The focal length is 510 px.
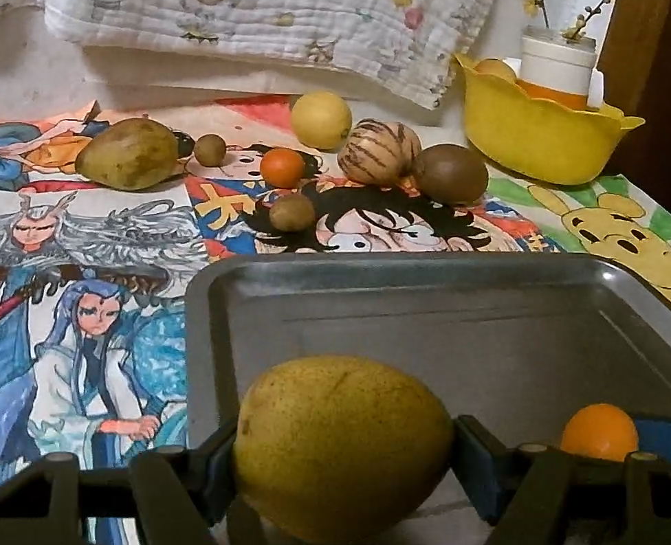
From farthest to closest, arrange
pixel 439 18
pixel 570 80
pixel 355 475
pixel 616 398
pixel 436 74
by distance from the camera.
pixel 436 74 → pixel 439 18 → pixel 570 80 → pixel 616 398 → pixel 355 475

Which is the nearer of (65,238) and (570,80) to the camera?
(65,238)

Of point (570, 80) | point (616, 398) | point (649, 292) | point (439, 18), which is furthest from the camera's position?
point (439, 18)

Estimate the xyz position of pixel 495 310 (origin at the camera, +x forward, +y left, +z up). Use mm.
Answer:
(291, -94, -22)

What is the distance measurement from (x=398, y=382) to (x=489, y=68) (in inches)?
18.89

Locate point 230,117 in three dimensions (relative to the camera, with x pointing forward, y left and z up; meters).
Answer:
(0.493, 0.106, 0.158)

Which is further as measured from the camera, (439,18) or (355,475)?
(439,18)

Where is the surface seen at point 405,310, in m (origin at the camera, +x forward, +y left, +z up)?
(0.279, -0.039, -0.021)

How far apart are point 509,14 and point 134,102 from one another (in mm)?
451

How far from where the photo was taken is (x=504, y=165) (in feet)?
1.696

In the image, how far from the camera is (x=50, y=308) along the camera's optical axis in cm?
21.9

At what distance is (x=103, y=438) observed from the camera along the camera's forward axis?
0.582 ft

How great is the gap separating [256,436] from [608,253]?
15.31 inches

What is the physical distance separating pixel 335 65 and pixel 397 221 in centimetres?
21.7

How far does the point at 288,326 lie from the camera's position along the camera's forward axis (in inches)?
10.01

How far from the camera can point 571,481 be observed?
0.083 metres

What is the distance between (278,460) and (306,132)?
38.6 cm

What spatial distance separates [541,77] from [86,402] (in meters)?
0.493

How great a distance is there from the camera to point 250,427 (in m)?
0.121

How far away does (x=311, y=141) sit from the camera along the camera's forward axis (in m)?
0.466

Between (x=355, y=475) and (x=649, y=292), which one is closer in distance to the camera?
(x=355, y=475)

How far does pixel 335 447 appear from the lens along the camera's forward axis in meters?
0.115

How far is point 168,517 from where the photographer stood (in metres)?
0.073
